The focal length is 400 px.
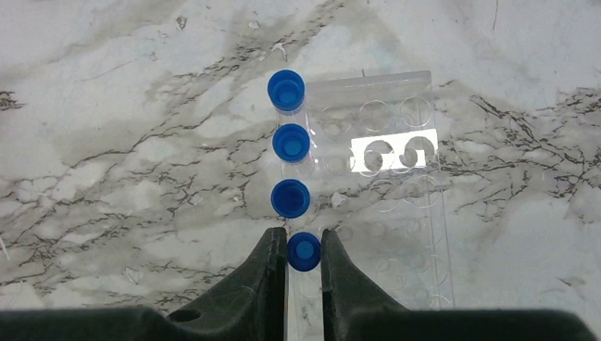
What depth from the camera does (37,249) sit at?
232 millimetres

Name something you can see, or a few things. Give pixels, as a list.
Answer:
- clear rack (406, 204)

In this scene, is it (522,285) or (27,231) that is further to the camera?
(27,231)

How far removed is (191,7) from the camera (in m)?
0.234

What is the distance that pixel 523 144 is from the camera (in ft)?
0.709

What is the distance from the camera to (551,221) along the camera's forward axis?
0.213m

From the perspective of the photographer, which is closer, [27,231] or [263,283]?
[263,283]

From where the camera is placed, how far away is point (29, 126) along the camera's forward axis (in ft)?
0.776

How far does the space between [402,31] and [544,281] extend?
0.522 feet

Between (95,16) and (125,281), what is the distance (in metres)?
0.152

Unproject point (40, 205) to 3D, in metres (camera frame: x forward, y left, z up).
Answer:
(0.233, 0.148, -0.020)

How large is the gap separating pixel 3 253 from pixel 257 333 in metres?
0.230

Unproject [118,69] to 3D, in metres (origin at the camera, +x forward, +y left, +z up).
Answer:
(0.235, 0.103, 0.057)

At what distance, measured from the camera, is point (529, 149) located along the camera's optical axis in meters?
0.216

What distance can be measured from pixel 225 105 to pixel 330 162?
6.7 centimetres

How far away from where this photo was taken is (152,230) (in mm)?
228

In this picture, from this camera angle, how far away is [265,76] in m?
0.229

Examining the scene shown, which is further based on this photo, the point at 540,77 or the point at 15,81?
the point at 15,81
